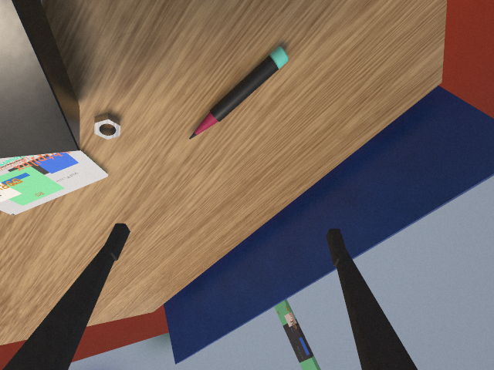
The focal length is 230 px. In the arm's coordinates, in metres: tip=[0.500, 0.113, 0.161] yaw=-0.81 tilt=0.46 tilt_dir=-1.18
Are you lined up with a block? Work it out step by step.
Block: pixel (34, 85)
Going straight down, the gripper lands at: (175, 103)
Gap right in the image ≈ -0.059 m
Gap up in the image ≈ 0.055 m
Image right, in the arm's axes = (cos(yaw), sin(yaw)) = (cos(-0.81), sin(-0.81)) = (0.689, -0.724)
Image up, in the arm's axes = (-sin(yaw), cos(yaw)) = (0.724, 0.689)
Move = gap right × image right + gap up × image up = -0.059 × (0.689, -0.724) + 0.055 × (0.724, 0.689) = (-0.001, 0.081) m
Target = tip + move = (0.500, 0.113) + (-0.001, 0.081) = (0.499, 0.194) m
Length of the move = √((-0.001)² + 0.081²) = 0.081 m
Lined up (within 0.02 m)? 0.081 ≥ 0.02, so no
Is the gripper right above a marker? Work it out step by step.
Marker: pixel (244, 89)
Going straight down, the gripper lands at: (175, 103)
Gap right in the image ≈ 0.055 m
Gap up in the image ≈ 0.006 m
Image right, in the arm's axes = (cos(yaw), sin(yaw)) = (cos(-0.81), sin(-0.81)) = (0.689, -0.724)
Image up, in the arm's axes = (-sin(yaw), cos(yaw)) = (0.724, 0.689)
Move = gap right × image right + gap up × image up = 0.055 × (0.689, -0.724) + 0.006 × (0.724, 0.689) = (0.042, -0.036) m
Target = tip + move = (0.500, 0.113) + (0.042, -0.036) = (0.542, 0.077) m
Length of the move = √(0.042² + (-0.036)²) = 0.055 m
Lined up (within 0.02 m)? 0.055 ≥ 0.02, so no
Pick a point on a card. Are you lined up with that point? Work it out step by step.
Card: pixel (44, 178)
Going straight down, the gripper lands at: (175, 103)
Gap right in the image ≈ -0.116 m
Gap up in the image ≈ -0.036 m
Image right, in the arm's axes = (cos(yaw), sin(yaw)) = (cos(-0.81), sin(-0.81)) = (0.689, -0.724)
Image up, in the arm's axes = (-sin(yaw), cos(yaw)) = (0.724, 0.689)
Move = gap right × image right + gap up × image up = -0.116 × (0.689, -0.724) + (-0.036) × (0.724, 0.689) = (-0.106, 0.059) m
Target = tip + move = (0.500, 0.113) + (-0.106, 0.059) = (0.394, 0.172) m
Length of the move = √((-0.106)² + 0.059²) = 0.121 m
Lined up (within 0.02 m)? 0.121 ≥ 0.02, so no
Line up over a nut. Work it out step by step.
Nut: pixel (104, 131)
Going straight down, the gripper lands at: (175, 103)
Gap right in the image ≈ -0.056 m
Gap up in the image ≈ -0.007 m
Image right, in the arm's axes = (cos(yaw), sin(yaw)) = (cos(-0.81), sin(-0.81)) = (0.689, -0.724)
Image up, in the arm's axes = (-sin(yaw), cos(yaw)) = (0.724, 0.689)
Move = gap right × image right + gap up × image up = -0.056 × (0.689, -0.724) + (-0.007) × (0.724, 0.689) = (-0.044, 0.036) m
Target = tip + move = (0.500, 0.113) + (-0.044, 0.036) = (0.456, 0.149) m
Length of the move = √((-0.044)² + 0.036²) = 0.057 m
Lined up before moving (within 0.02 m)? 0.057 ≥ 0.02, so no
